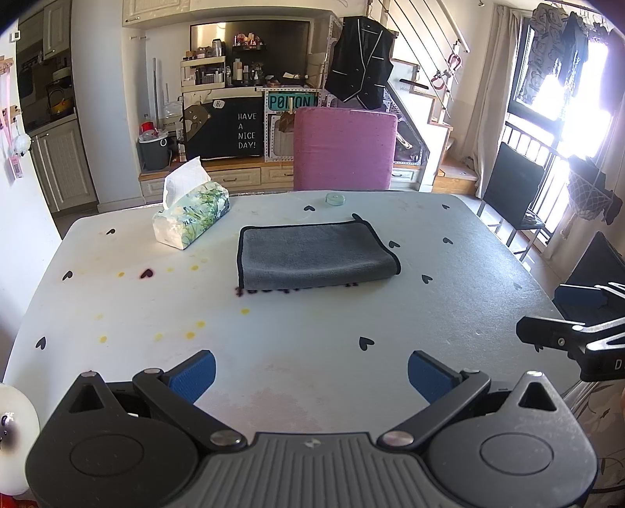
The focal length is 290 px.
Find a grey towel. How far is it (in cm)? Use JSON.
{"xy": [339, 253], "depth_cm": 55.7}
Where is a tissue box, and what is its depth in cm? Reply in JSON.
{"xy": [179, 224], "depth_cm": 51.5}
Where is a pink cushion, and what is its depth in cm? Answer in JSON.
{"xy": [341, 149], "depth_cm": 183.9}
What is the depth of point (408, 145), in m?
2.167
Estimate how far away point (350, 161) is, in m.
1.915
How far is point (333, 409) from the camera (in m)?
0.355
